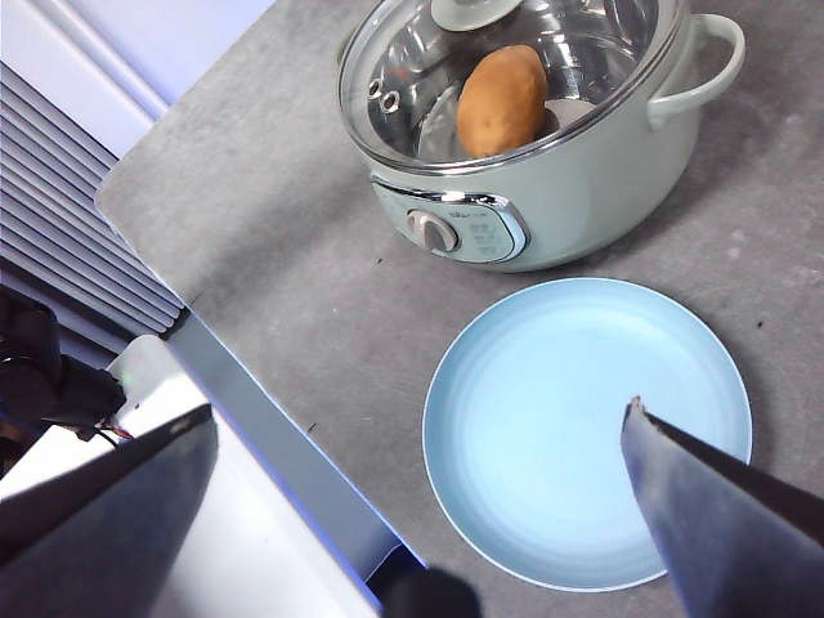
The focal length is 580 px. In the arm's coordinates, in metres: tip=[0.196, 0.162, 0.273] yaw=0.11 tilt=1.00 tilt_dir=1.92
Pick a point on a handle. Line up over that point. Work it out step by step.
Handle: at (662, 108)
Where the gripper would land: (569, 586)
Offset right in the picture ≈ 0.099 m
Offset up in the picture ≈ 0.230 m
Picture right, in the arm's axes = (cos(yaw), sin(yaw)) = (cos(0.11), sin(0.11)) = (0.994, 0.110)
Picture up, in the arm's axes = (-sin(yaw), cos(yaw)) = (-0.110, 0.994)
Move = offset right × picture right + offset up × picture up = 0.099 × (0.994, 0.110) + 0.230 × (-0.110, 0.994) = (0.073, 0.240) m
Target = tip + move = (0.196, 0.162) + (0.073, 0.240) = (0.269, 0.402) m
Length of the move = √(0.073² + 0.240²) = 0.251 m
Already lined up (within 0.02 m)? 0.251 ≥ 0.02, so no
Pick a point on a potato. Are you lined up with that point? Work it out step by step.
Potato: at (502, 115)
Where the gripper would land: (569, 586)
Offset right in the picture ≈ 0.005 m (measured in the arm's xy plane; from this camera angle, the point appears left of the landing spot)
Offset up in the picture ≈ 0.290 m
Picture right, in the arm's axes = (cos(yaw), sin(yaw)) = (cos(0.11), sin(0.11)) = (0.994, 0.110)
Picture up, in the arm's axes = (-sin(yaw), cos(yaw)) = (-0.110, 0.994)
Move = offset right × picture right + offset up × picture up = 0.005 × (0.994, 0.110) + 0.290 × (-0.110, 0.994) = (-0.027, 0.289) m
Target = tip + move = (0.196, 0.162) + (-0.027, 0.289) = (0.169, 0.451) m
Length of the move = √((-0.027)² + 0.289²) = 0.290 m
Lined up (within 0.02 m)? 0.290 ≥ 0.02, so no
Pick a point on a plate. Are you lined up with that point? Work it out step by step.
Plate: at (531, 389)
Where the gripper would land: (569, 586)
Offset right in the picture ≈ -0.010 m
Offset up in the picture ≈ 0.126 m
Picture right, in the arm's axes = (cos(yaw), sin(yaw)) = (cos(0.11), sin(0.11)) = (0.994, 0.110)
Picture up, in the arm's axes = (-sin(yaw), cos(yaw)) = (-0.110, 0.994)
Move = offset right × picture right + offset up × picture up = -0.010 × (0.994, 0.110) + 0.126 × (-0.110, 0.994) = (-0.024, 0.124) m
Target = tip + move = (0.196, 0.162) + (-0.024, 0.124) = (0.172, 0.286) m
Length of the move = √((-0.024)² + 0.124²) = 0.126 m
Lined up (within 0.02 m)? 0.126 ≥ 0.02, so no
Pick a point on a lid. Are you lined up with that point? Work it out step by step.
Lid: at (407, 67)
Where the gripper would land: (569, 586)
Offset right in the picture ≈ -0.067 m
Offset up in the picture ≈ 0.371 m
Picture right, in the arm's axes = (cos(yaw), sin(yaw)) = (cos(0.11), sin(0.11)) = (0.994, 0.110)
Picture up, in the arm's axes = (-sin(yaw), cos(yaw)) = (-0.110, 0.994)
Move = offset right × picture right + offset up × picture up = -0.067 × (0.994, 0.110) + 0.371 × (-0.110, 0.994) = (-0.107, 0.361) m
Target = tip + move = (0.196, 0.162) + (-0.107, 0.361) = (0.089, 0.523) m
Length of the move = √((-0.107)² + 0.361²) = 0.377 m
Lined up (within 0.02 m)? 0.377 ≥ 0.02, so no
